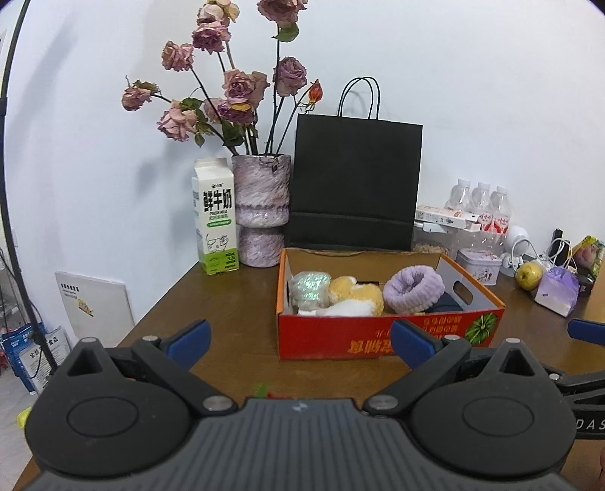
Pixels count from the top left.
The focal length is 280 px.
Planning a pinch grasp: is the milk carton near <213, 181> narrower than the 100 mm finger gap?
yes

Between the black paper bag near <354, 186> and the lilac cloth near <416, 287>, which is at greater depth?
the black paper bag

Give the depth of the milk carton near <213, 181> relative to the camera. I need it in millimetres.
around 514 mm

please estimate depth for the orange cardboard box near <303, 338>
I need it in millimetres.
around 327 mm

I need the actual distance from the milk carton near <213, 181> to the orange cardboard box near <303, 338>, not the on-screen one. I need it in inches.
around 13.8 in

